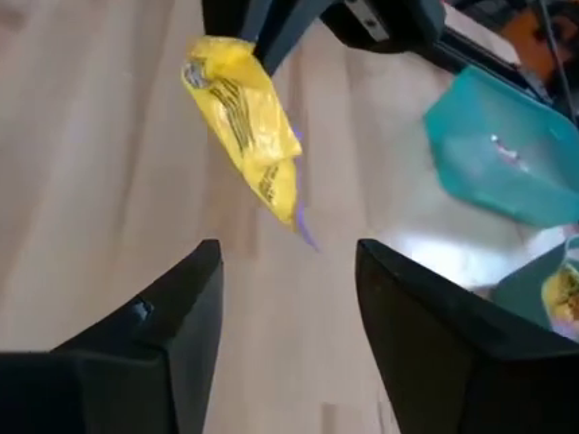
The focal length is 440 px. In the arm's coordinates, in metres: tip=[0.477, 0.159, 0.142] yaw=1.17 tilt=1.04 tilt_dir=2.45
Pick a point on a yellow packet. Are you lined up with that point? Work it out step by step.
Yellow packet: at (226, 81)
Where the gripper would land, going straight down: (154, 378)
Gap right in the picture: about -0.021 m, ignoring height (the point only appears right of the landing spot because of the viewpoint)
Gap up in the picture: about 0.063 m
Picture right, in the arm's axes = (cos(yaw), sin(yaw)) = (cos(1.17), sin(1.17)) = (0.390, 0.921)
Picture up, in the arm's axes = (-sin(yaw), cos(yaw)) = (-0.921, 0.390)
Move = gap right * picture right + gap up * picture up = -0.021 * (0.390, 0.921) + 0.063 * (-0.921, 0.390) = (-0.066, 0.005) m
New position = tip + move = (0.477, 0.159) + (-0.066, 0.005) = (0.411, 0.164) m
Length of the move = sqrt((-0.066)^2 + 0.005^2) = 0.066 m
Lined up (within 0.02 m)? 0.066 >= 0.02, so no
